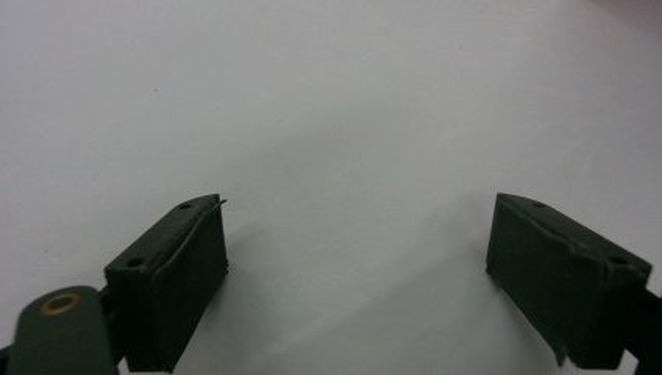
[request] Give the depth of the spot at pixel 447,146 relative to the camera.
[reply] 4.9 inches
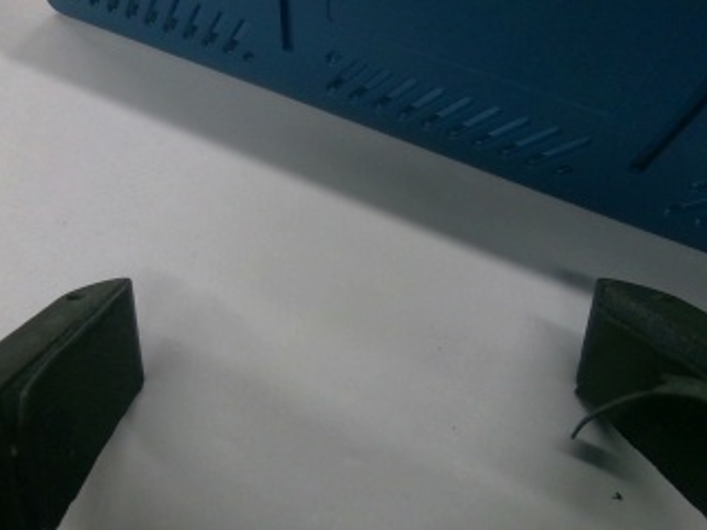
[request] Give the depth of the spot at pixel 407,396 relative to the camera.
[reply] 3.8 inches
